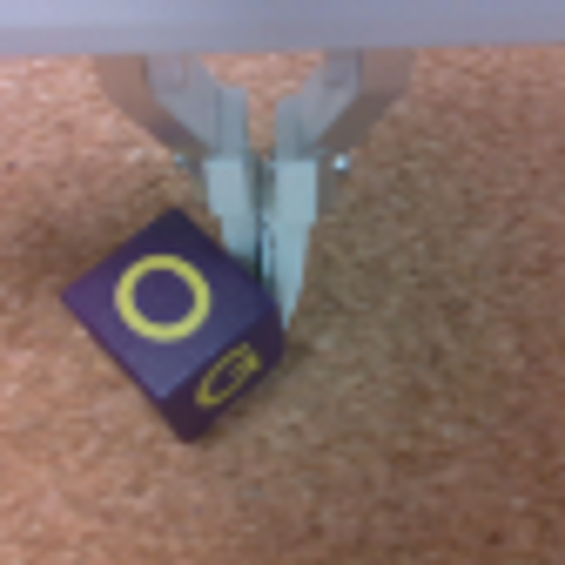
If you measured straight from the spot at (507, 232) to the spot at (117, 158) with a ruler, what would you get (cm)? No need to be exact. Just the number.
12
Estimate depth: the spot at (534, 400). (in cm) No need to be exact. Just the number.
18
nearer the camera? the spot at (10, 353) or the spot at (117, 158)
spot at (10, 353)
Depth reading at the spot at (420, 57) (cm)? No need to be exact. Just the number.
24
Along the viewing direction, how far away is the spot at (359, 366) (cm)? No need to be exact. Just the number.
19
